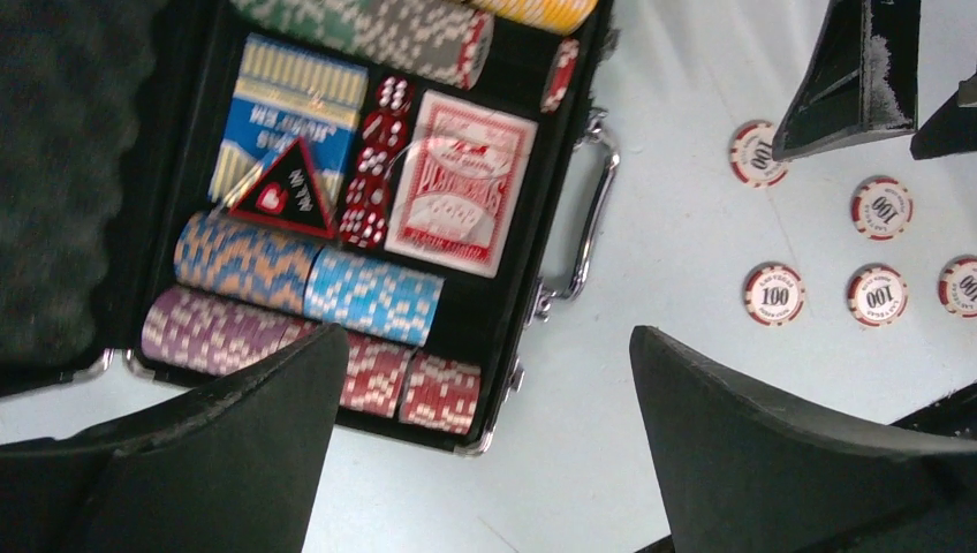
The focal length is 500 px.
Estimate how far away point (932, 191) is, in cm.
32.5
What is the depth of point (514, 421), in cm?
32.0
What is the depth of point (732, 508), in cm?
8.7
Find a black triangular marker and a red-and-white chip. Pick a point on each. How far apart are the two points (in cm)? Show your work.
Black triangular marker: at (282, 204), depth: about 26.3 cm
Red-and-white chip: at (877, 288), depth: about 32.6 cm
Gap across the image: about 37.0 cm
Depth gap = 32.6 - 26.3 = 6.3 cm
Total distance = sqrt(gap across the image^2 + depth gap^2) = sqrt(37.0^2 + 6.3^2) = 37.5 cm
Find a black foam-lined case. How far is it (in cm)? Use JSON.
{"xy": [195, 35], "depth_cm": 24.7}
